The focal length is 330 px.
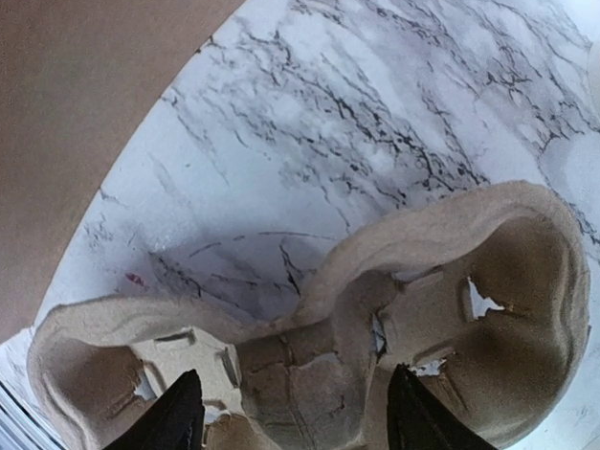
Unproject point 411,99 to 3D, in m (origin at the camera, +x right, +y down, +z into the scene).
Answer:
(0.044, -0.049, 0.118)

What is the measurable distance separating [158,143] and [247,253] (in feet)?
0.186

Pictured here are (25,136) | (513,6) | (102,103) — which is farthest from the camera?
(513,6)

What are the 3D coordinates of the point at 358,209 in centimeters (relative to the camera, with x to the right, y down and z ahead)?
(2.2, -0.6, 12.4)

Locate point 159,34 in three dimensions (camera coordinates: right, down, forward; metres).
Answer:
(-0.045, -0.061, 0.088)

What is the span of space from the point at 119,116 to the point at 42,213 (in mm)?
46

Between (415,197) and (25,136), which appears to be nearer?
(25,136)

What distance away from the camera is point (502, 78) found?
0.381 feet

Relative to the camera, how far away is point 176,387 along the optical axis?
0.080 meters

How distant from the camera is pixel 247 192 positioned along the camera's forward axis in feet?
0.405

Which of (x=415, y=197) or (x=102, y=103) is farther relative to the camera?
(x=415, y=197)

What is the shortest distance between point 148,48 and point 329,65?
0.067 m

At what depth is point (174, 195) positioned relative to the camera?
0.406 feet

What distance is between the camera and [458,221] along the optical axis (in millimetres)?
82

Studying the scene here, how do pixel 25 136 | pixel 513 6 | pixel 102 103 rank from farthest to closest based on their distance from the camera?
pixel 513 6, pixel 102 103, pixel 25 136

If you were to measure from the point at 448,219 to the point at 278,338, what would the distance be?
54 mm

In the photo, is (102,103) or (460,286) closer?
(102,103)

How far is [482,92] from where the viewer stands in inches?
4.61

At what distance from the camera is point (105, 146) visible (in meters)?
0.108

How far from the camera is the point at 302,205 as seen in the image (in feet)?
0.407

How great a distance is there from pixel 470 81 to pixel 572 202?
7.9 cm

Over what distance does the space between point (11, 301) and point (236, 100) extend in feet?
0.430

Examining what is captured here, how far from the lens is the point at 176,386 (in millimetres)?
80
